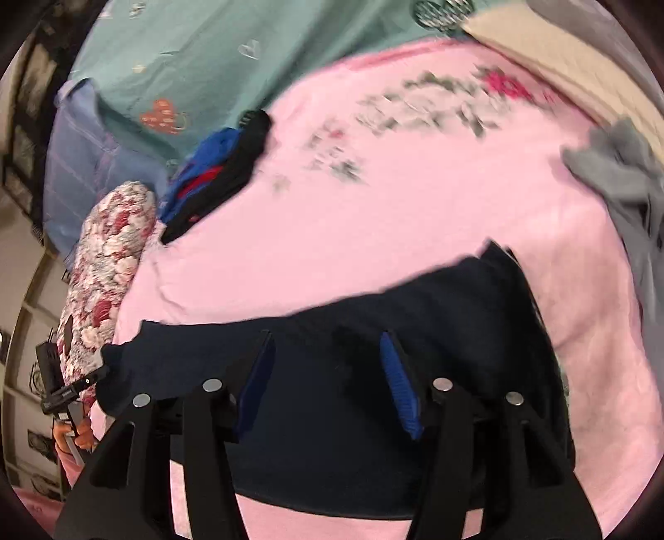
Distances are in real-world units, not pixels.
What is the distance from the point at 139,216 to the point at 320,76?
2.081 ft

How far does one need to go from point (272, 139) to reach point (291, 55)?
0.734 feet

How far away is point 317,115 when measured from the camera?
0.366 m

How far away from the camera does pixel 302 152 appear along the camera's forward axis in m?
0.332

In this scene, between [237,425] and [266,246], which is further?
[266,246]

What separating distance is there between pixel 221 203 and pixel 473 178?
1.245 feet

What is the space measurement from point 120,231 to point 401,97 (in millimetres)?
774

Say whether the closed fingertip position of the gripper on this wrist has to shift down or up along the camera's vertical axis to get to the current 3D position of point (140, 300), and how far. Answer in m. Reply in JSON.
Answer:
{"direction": "down", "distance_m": 0.031}

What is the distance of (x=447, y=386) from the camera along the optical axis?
0.072 meters

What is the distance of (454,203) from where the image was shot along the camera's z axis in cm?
17.0

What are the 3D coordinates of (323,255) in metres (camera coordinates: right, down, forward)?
(-0.005, -0.013, 0.215)

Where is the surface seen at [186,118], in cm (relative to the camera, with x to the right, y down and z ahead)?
(-39.1, -41.7, 52.7)

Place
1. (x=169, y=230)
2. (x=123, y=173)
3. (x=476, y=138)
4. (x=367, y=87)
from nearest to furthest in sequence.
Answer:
(x=476, y=138), (x=367, y=87), (x=169, y=230), (x=123, y=173)

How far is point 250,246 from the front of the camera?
0.287 metres

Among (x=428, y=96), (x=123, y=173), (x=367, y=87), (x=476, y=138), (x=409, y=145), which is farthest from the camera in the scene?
(x=123, y=173)

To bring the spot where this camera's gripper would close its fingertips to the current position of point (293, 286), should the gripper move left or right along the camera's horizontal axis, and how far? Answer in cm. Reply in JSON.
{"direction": "left", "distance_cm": 3.1}

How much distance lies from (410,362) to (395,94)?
35.0cm

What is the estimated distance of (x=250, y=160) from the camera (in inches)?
14.92

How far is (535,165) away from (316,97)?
0.396 meters

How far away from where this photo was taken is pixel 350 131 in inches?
11.61

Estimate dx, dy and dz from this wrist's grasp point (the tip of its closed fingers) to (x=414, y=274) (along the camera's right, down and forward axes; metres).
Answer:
(0.055, -0.034, 0.030)

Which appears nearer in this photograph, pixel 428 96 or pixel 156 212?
pixel 428 96

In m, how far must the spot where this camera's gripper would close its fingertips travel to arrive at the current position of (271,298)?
0.109

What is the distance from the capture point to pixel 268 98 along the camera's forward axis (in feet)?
1.564

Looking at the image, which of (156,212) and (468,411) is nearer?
(468,411)

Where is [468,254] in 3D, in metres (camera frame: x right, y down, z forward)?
(0.089, -0.010, 0.146)

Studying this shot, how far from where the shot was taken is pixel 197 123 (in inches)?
21.59
